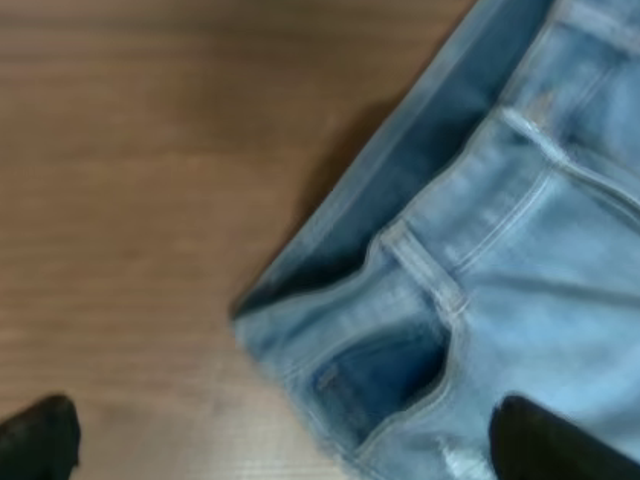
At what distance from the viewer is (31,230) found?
0.266 meters

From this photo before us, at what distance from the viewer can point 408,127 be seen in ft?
0.900

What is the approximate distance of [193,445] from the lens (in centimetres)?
26.7

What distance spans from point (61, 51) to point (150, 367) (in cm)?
18.4

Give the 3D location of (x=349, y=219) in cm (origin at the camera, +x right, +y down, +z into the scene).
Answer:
(1.5, -1.1, 27.2)

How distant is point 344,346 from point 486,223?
0.100 metres

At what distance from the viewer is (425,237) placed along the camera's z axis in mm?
270

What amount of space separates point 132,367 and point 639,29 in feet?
1.097

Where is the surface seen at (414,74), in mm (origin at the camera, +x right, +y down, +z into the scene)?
(51, -91, 277)

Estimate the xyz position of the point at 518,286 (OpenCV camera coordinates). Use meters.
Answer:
(0.106, 0.025, 0.274)

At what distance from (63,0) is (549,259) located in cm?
30.4

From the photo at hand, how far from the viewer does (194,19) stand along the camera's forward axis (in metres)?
0.273

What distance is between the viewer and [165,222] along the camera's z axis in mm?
269

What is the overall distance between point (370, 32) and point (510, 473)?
242 millimetres

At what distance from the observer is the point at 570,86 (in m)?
0.279

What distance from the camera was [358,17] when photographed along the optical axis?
276mm

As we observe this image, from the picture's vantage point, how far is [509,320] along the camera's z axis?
0.895ft
